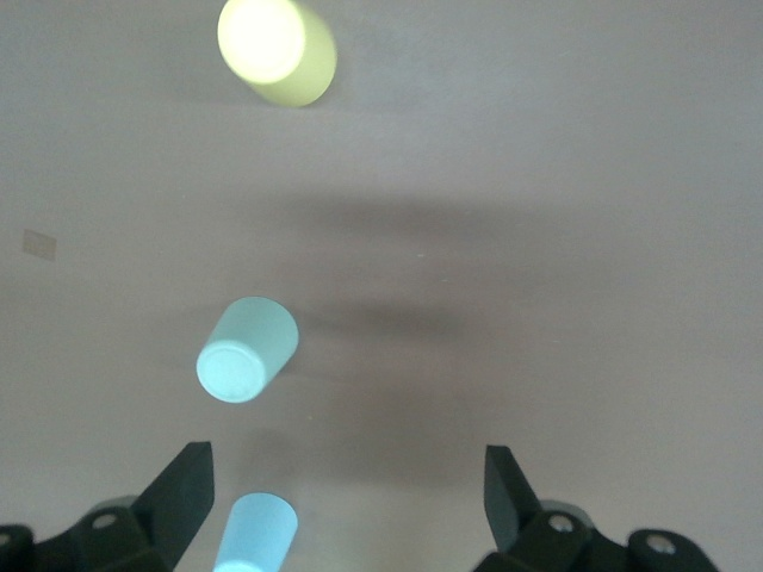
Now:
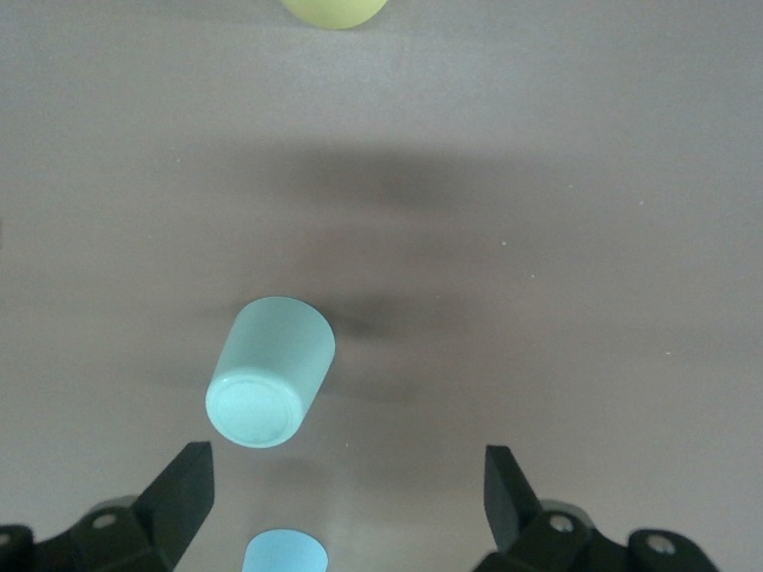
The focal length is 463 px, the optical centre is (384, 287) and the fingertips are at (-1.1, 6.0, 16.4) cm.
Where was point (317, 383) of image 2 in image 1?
[281, 362]
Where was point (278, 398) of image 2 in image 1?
[249, 365]
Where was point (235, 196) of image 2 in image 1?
[225, 223]
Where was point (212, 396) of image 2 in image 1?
[201, 360]
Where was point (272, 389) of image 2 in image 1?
[246, 358]
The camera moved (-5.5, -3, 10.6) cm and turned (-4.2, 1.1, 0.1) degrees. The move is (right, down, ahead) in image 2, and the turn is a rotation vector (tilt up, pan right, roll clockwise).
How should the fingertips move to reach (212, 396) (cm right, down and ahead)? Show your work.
Match in image 1: (201, 360)
Lens distortion: small
With the camera's turn undone = (201, 360) rotated by (4.2, -1.1, -0.1) degrees = (192, 326)
Shift in y = 326 - 396 = -70 px
Pixels from centre = 326 - 287 = 39 px
Depth = (focal length × move down - pixels from centre × move ahead) / shift = (463 × (-3) - 39 × 10.6) / (-70) = (-1389 - 413.4) / (-70) = -1802.4 / (-70) = 25.7 cm
Right of the camera = (x - centre x) × depth / focal length = (212 - 384) × 25.7 / 463 = -9.5 cm
Down from the camera = (y - centre y) × depth / focal length = (396 - 287) × 25.7 / 463 = 6.1 cm
Offset = (right, down, depth) - fingertips = (-9.5, 6.1, 25.7) - (-1.1, 6.0, 16.4) = (-8.4, 0.1, 9.3) cm
Between the fingers? no
